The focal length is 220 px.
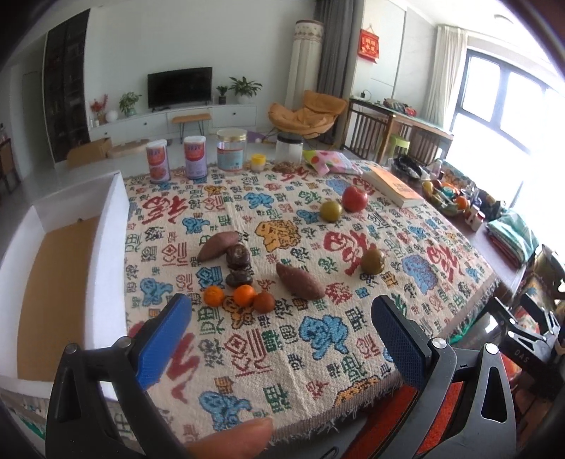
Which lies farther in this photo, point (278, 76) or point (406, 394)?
point (278, 76)

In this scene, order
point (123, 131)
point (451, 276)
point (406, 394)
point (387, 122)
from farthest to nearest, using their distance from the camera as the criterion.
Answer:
point (123, 131) → point (387, 122) → point (451, 276) → point (406, 394)

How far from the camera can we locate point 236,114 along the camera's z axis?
2.542m

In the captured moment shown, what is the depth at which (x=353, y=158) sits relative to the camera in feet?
7.439

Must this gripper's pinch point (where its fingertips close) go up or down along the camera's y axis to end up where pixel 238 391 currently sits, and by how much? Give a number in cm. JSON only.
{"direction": "down", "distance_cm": 16.2}

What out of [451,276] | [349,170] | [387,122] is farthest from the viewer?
[387,122]

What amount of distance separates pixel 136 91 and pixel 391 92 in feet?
11.206

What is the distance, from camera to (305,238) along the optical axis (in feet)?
1.479

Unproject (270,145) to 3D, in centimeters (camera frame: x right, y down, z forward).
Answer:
(-10.4, -99.7, 231.3)

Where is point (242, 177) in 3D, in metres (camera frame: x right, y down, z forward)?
(-0.113, -0.170, 0.629)

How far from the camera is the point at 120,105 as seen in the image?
1.894 m

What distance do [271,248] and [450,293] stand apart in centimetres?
41.1

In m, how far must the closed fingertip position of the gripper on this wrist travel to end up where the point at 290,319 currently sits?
0.200

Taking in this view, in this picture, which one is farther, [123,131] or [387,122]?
[123,131]

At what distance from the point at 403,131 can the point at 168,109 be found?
10.631ft

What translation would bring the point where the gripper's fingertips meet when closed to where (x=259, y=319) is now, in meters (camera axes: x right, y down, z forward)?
(-0.029, 0.090, 0.172)

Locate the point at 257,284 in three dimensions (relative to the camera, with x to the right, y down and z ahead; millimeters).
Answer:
(-36, 83, 350)

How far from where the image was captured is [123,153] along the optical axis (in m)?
1.991

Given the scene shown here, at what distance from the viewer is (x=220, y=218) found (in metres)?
0.472

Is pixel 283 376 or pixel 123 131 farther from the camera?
pixel 123 131

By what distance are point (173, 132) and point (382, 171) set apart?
8.678 ft

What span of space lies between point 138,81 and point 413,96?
3897mm

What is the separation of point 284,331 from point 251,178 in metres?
0.462

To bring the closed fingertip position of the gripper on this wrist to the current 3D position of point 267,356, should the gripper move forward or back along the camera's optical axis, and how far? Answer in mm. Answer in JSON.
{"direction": "forward", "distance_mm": 130}

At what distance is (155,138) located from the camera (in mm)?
2321

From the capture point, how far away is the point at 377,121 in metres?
1.892

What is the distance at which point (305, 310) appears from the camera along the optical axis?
32.2 cm
